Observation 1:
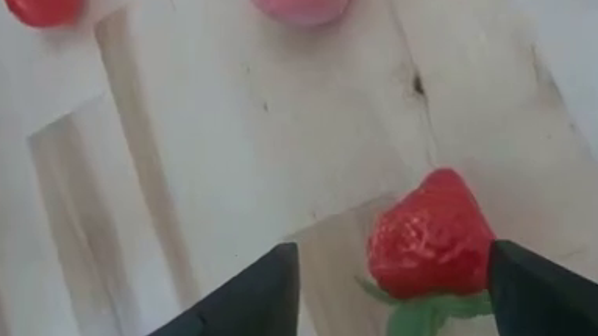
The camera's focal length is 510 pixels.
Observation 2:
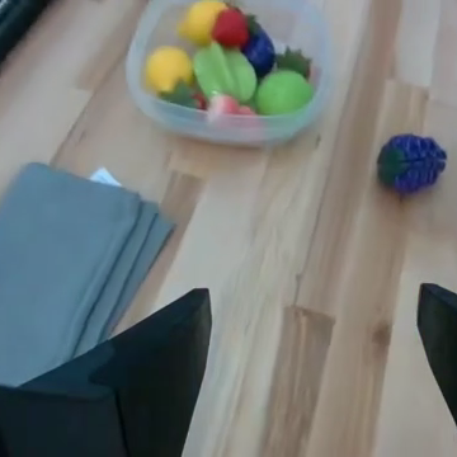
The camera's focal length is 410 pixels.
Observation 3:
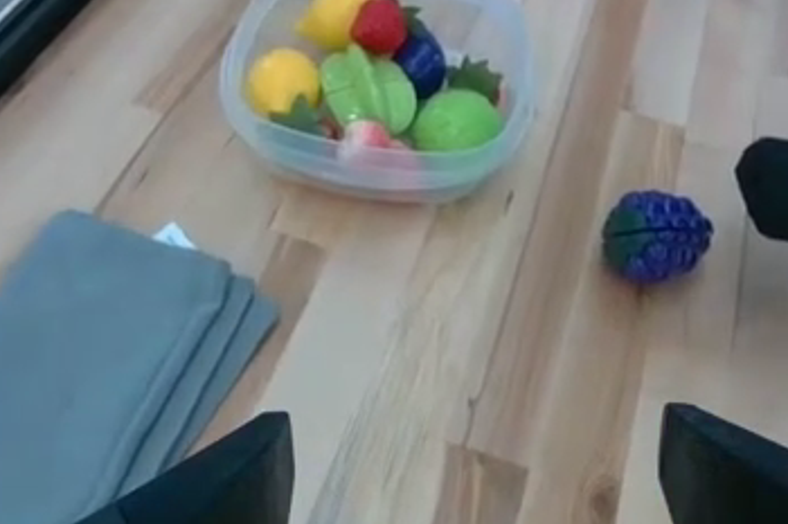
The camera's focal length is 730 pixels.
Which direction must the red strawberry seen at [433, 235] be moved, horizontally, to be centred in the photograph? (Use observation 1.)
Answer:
Left.
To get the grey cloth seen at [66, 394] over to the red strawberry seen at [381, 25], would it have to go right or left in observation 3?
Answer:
Right.
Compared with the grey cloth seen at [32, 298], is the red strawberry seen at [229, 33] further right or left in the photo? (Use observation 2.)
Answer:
Right.
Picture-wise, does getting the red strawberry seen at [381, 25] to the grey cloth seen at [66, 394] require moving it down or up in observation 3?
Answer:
Down.
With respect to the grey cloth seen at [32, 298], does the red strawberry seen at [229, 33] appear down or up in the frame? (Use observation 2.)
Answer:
Up.
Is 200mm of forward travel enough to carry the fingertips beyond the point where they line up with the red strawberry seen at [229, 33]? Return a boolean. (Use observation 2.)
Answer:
False
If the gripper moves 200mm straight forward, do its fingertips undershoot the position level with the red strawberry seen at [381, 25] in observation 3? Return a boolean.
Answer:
True
